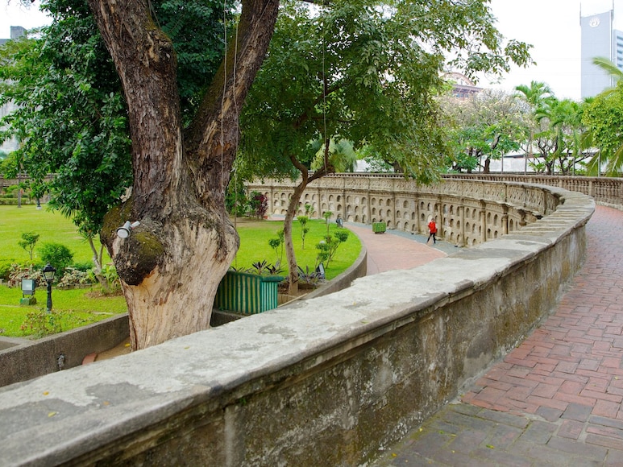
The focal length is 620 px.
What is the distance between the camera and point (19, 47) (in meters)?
13.7

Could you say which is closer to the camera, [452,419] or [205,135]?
[452,419]

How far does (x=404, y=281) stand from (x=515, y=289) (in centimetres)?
143

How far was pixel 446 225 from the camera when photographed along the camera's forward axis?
29622 millimetres

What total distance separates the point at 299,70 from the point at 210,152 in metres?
4.51

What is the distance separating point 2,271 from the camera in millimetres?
16927

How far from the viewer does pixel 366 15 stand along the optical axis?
1215cm

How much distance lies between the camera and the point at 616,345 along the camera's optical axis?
4.88 meters

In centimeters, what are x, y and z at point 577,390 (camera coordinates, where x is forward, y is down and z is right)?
(393, 103, 174)

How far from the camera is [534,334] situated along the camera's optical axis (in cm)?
521

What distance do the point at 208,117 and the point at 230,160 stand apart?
69cm

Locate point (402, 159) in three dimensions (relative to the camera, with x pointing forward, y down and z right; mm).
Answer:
(12468, -1501, 1856)

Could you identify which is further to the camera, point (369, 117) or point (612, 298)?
point (369, 117)

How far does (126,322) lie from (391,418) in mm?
9854

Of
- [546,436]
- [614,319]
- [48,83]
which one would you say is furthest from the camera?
[48,83]

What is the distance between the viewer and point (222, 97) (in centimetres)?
891

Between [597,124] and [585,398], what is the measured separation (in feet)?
76.5

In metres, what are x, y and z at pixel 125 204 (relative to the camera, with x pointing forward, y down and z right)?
(8.76, -0.41, -2.58)

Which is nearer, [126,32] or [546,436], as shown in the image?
[546,436]

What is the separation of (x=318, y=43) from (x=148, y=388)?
11651mm

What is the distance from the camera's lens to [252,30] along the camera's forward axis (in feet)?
28.9

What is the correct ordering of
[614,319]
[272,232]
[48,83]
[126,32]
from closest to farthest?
1. [614,319]
2. [126,32]
3. [48,83]
4. [272,232]

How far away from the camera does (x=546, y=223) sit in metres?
7.61
